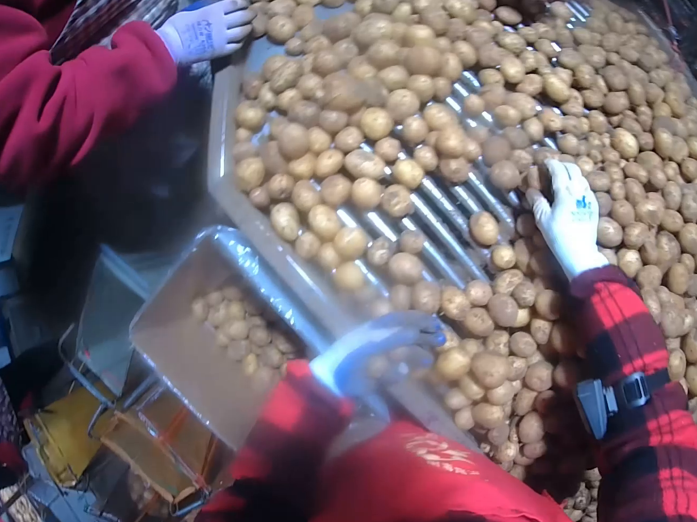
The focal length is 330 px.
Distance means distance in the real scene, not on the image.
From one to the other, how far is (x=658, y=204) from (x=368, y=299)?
0.47 m

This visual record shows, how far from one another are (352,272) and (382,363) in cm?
13.3

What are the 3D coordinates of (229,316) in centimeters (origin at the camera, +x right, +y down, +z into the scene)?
(-26.4, 11.6, 68.2)

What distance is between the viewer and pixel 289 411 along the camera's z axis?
1.109ft

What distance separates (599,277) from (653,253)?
177 millimetres

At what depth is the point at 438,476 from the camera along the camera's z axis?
219 millimetres

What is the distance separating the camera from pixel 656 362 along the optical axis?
0.667 ft

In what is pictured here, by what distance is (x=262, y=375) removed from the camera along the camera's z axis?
0.67 meters

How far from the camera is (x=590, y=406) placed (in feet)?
0.82

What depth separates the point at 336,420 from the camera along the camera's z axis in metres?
0.35

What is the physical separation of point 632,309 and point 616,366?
0.213 feet

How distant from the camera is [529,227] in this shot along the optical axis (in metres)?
0.42

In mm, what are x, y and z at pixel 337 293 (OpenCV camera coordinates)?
(-15, 45, 452)

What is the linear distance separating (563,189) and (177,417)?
39.50 inches

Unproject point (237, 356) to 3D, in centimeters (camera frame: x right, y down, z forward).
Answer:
(-24.6, 20.2, 66.5)

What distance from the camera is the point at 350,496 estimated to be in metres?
0.24

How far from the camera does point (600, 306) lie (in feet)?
0.89
